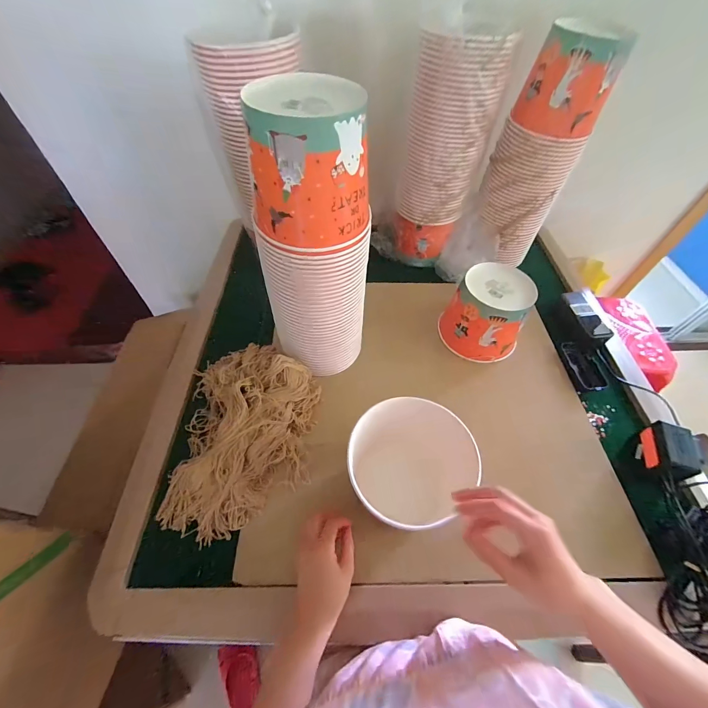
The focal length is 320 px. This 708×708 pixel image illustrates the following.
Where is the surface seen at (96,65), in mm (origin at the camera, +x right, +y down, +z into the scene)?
(-668, -748, 829)

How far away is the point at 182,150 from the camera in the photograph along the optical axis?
1.091m

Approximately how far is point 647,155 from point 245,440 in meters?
1.550

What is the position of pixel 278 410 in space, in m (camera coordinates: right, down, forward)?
(-0.124, 0.093, 0.529)

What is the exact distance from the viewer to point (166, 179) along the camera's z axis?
42.71 inches

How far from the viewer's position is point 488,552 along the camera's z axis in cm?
29.9

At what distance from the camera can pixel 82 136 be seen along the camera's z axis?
0.872m

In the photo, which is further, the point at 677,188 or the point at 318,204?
the point at 677,188

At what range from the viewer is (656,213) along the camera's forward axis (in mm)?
1118

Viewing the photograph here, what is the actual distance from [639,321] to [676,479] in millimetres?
637

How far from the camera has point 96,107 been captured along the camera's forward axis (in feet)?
2.850

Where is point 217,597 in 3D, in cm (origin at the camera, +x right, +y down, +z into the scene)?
(-27.5, 49.0, 64.3)

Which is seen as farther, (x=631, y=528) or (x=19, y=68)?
(x=19, y=68)

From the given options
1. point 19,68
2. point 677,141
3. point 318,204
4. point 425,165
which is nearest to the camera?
point 318,204

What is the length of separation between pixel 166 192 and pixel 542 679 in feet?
4.653

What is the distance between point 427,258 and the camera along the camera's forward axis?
0.805m

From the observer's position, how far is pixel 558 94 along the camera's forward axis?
1.843ft

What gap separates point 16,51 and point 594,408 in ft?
4.620

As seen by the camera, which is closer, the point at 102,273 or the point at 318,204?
the point at 318,204

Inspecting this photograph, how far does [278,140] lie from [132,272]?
1.073 metres

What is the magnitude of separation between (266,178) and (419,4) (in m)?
0.632

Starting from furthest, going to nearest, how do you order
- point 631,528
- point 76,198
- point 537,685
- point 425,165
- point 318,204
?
point 76,198 → point 425,165 → point 631,528 → point 318,204 → point 537,685

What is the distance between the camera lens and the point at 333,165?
0.331 m
